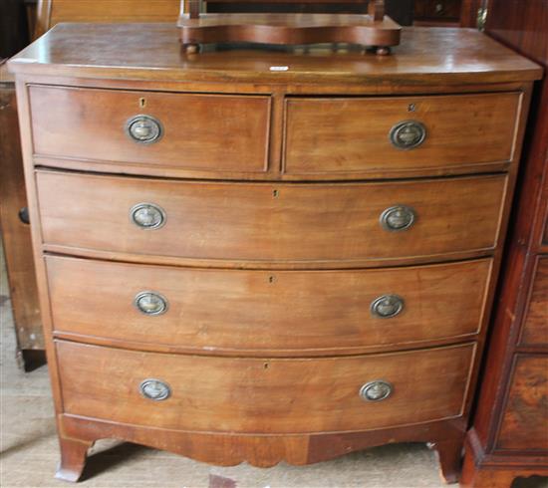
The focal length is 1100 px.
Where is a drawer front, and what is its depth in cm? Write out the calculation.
Position in the image: (268, 219)
Edge pixels: (41, 215), (499, 219)
Size in pixels = √((499 − 41)² + (219 − 215)²) = 458 px
True size ≈ 95.6 cm
Distance = focal length × true size / size in pixels = 1100 × 95.6 / 458 = 229.6 cm
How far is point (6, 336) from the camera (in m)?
3.209
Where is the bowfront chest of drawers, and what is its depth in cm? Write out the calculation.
Position in the image: (266, 239)
Edge pixels: (35, 251), (505, 227)
Size in pixels = √((505 − 35)² + (251 − 227)²) = 471 px
True size ≈ 99.5 cm
Distance = focal length × true size / size in pixels = 1100 × 99.5 / 471 = 232.4 cm
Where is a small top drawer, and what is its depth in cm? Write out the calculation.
Position in the image: (152, 127)
Edge pixels: (33, 120), (266, 135)
Size in pixels = √((266 − 33)² + (135 − 120)²) = 233 px
True size ≈ 46.8 cm
Distance = focal length × true size / size in pixels = 1100 × 46.8 / 233 = 220.9 cm
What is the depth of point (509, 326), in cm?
241.6
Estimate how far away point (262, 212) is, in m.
2.269
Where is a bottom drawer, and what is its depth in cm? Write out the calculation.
Position in the image: (265, 388)
Edge pixels: (62, 388), (465, 391)
Size in pixels = √((465 − 62)² + (391 − 388)²) = 403 px
True size ≈ 91.6 cm
Distance = focal length × true size / size in pixels = 1100 × 91.6 / 403 = 250.0 cm
